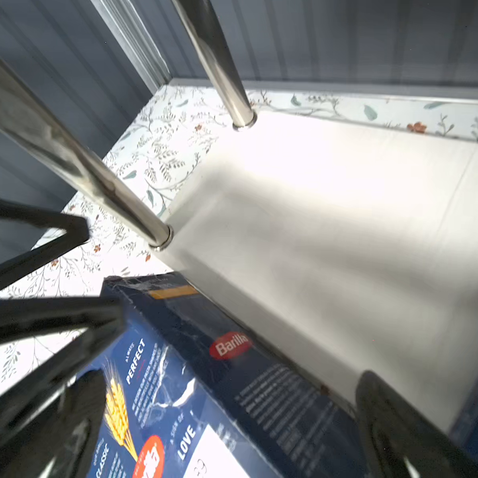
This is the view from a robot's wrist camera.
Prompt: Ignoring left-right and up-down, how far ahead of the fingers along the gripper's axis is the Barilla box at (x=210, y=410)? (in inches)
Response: 0.5 in

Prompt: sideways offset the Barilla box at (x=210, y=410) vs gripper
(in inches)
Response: 0.3 in left

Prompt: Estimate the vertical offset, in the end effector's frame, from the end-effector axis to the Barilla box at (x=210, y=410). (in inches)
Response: 1.3 in down

